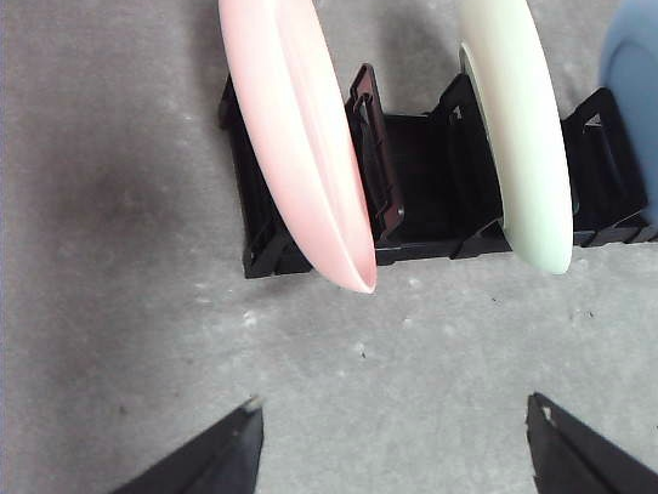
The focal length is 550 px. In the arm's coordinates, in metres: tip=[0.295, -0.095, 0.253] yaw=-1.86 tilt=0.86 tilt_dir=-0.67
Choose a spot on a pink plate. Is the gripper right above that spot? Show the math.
Pink plate: pixel (285, 85)
Where the gripper would land: (238, 486)
Error right in the image ~ -0.024 m (measured parallel to the ground, though from here the point appears right of the landing spot)
Error up in the image ~ 0.133 m
Image right, in the arm's axes = (cos(yaw), sin(yaw)) = (cos(-1.86), sin(-1.86)) = (-0.285, -0.958)
Image up, in the arm's axes = (-sin(yaw), cos(yaw)) = (0.958, -0.285)
Move = error right * image right + error up * image up = -0.024 * (-0.285, -0.958) + 0.133 * (0.958, -0.285) = (0.134, -0.015) m
New position = tip + move = (0.295, -0.095) + (0.134, -0.015) = (0.429, -0.110) m
Distance to move = sqrt(0.134**2 + (-0.015)**2) = 0.135 m
Lined up (within 0.02 m)? 0.135 >= 0.02, so no
